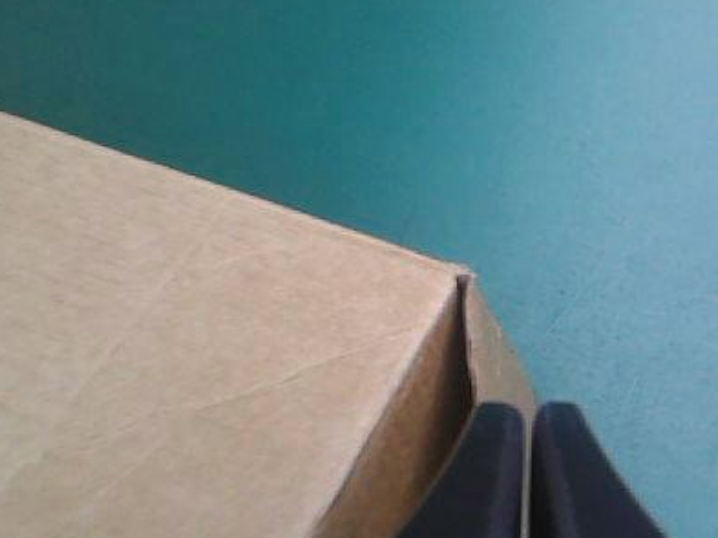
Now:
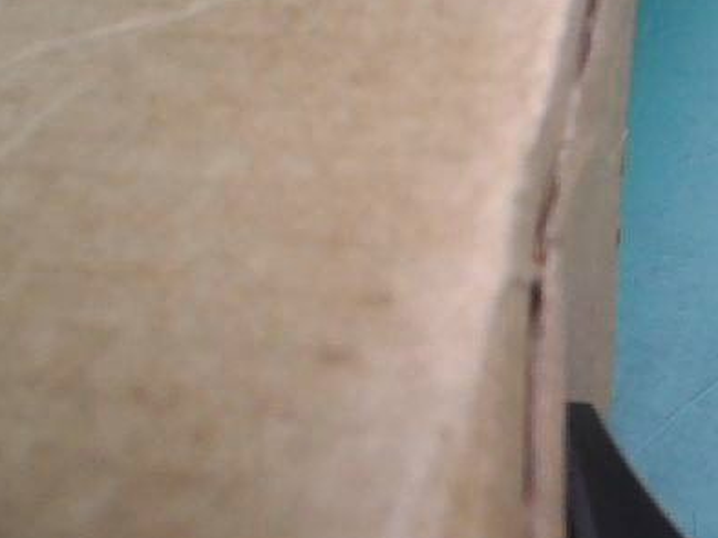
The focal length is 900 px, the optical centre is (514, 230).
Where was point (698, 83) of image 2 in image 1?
[516, 71]
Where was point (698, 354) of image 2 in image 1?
[546, 295]
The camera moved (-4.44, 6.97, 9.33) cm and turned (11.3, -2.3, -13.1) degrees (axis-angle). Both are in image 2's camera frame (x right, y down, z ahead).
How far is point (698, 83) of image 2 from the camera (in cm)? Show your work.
Match in image 1: (516, 71)
Lens distortion: small
Corrected for the turn = (516, 71) rotated by (-11.3, 2.3, 13.1) degrees = (567, 257)
Disparity in y = 257 - 83 = 174 px
Pixels from centre = 257 - 230 = 27 px
Depth = (focal length * move down - pixels from centre * move ahead) / disparity = (900 * 6.97 - 27 * 9.33) / 174 = (6273 - 251.91) / 174 = 6021.09 / 174 = 34.6 cm
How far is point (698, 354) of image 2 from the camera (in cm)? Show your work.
Match in image 1: (546, 295)
Lens distortion: small
Corrected for the turn = (546, 295) rotated by (-11.3, 2.3, 13.1) degrees = (547, 487)
Disparity in x = 547 - 698 = -151 px
Pixels from centre = 547 - 514 = 33 px
Depth = (focal length * move right - pixels from centre * move ahead) / disparity = (900 * (-4.44) - 33 * 9.33) / (-151) = (-3996 - 307.89) / (-151) = -4303.89 / (-151) = 28.5 cm
